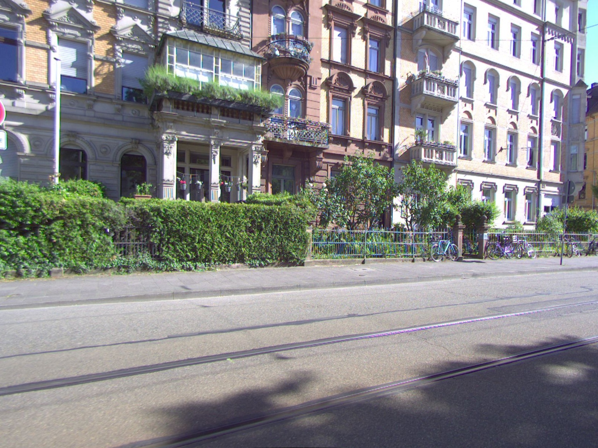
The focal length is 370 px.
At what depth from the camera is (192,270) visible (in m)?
10.3

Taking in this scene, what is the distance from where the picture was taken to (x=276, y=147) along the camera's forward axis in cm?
1825

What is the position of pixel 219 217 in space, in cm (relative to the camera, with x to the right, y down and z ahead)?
(-234, -19, 1076)

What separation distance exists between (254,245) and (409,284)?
4670 mm

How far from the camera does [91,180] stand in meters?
14.4

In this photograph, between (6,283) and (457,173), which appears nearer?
(6,283)

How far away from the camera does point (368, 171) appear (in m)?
15.6

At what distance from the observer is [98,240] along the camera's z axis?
9448 millimetres

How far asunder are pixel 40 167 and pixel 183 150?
5270mm

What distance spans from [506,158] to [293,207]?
22.3 metres

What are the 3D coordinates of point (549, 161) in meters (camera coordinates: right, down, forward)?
(20.21, -4.88, 29.63)

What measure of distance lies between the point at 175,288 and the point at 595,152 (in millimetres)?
54913

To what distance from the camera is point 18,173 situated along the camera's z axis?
1344 centimetres

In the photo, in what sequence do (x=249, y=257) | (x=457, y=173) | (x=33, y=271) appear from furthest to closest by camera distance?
(x=457, y=173) → (x=249, y=257) → (x=33, y=271)

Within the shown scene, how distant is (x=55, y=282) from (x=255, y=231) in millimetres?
5216

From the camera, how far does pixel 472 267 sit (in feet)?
42.0

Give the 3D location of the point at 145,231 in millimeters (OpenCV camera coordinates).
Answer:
(-4190, 190, 10053)

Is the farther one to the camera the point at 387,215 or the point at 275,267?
the point at 387,215

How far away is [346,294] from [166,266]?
505 centimetres

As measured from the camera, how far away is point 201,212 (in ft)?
34.4

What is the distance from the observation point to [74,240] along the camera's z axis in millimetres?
9144

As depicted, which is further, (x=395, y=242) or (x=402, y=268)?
(x=395, y=242)

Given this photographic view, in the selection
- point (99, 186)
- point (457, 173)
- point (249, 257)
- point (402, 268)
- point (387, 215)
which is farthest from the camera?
point (457, 173)
